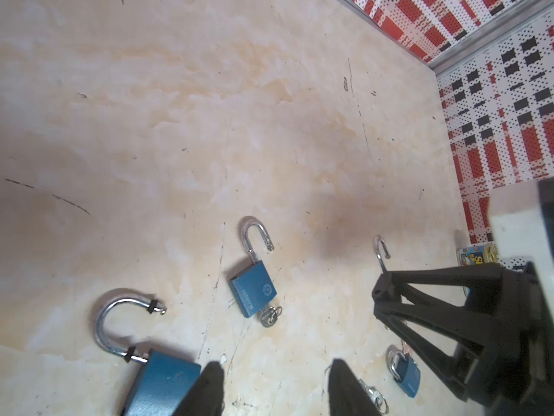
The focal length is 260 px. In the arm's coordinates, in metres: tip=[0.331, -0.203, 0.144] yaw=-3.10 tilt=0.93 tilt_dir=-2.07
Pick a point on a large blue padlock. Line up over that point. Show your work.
Large blue padlock: pixel (157, 391)
Where the gripper would land: (174, 344)
Error right in the image ≈ -0.013 m
Error up in the image ≈ -0.025 m
Image right, in the arm's axes = (cos(yaw), sin(yaw)) = (cos(-3.10), sin(-3.10)) = (-0.999, -0.042)
Image up, in the arm's axes = (-sin(yaw), cos(yaw)) = (0.042, -0.999)
Move = error right × image right + error up × image up = -0.013 × (-0.999, -0.042) + (-0.025) × (0.042, -0.999) = (0.012, 0.026) m
Goal = tip + move = (0.331, -0.203) + (0.012, 0.026) = (0.343, -0.177) m
Distance to move = √(0.012² + 0.026²) = 0.029 m
Lined up already (within 0.02 m)? 0.029 ≥ 0.02, so no
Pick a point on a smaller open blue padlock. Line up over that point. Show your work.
Smaller open blue padlock: pixel (252, 291)
Where the gripper would land: (174, 344)
Error right in the image ≈ 0.059 m
Error up in the image ≈ 0.038 m
Image right, in the arm's axes = (cos(yaw), sin(yaw)) = (cos(-3.10), sin(-3.10)) = (-0.999, -0.042)
Image up, in the arm's axes = (-sin(yaw), cos(yaw)) = (0.042, -0.999)
Move = error right × image right + error up × image up = 0.059 × (-0.999, -0.042) + 0.038 × (0.042, -0.999) = (-0.057, -0.040) m
Goal = tip + move = (0.331, -0.203) + (-0.057, -0.040) = (0.274, -0.243) m
Distance to move = √((-0.057)² + (-0.040)²) = 0.070 m
Lined up already (within 0.02 m)? 0.070 ≥ 0.02, so no
